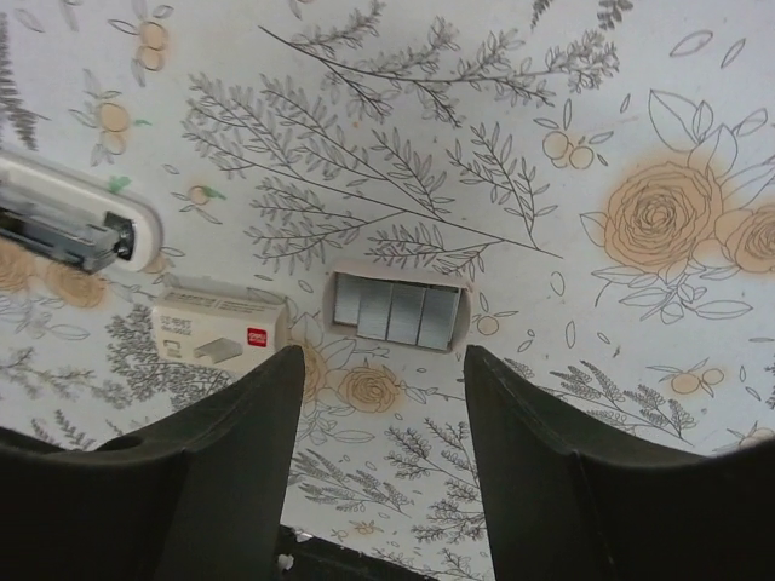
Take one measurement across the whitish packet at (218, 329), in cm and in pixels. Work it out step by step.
Physical size: about 3.2 cm
Edges: (213, 367), (224, 295)
Size in the image = sqrt((224 - 213)^2 + (367 - 295)^2) = 73 px
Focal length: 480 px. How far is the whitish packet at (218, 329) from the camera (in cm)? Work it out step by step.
Distance = focal length * physical size / size in the image = 480 * 3.2 / 73 = 21.0 cm
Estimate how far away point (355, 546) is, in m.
0.276
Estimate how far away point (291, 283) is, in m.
0.207
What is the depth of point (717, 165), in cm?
16.5
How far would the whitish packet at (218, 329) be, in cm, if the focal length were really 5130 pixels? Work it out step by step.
Distance = focal length * physical size / size in the image = 5130 * 3.2 / 73 = 224.9 cm
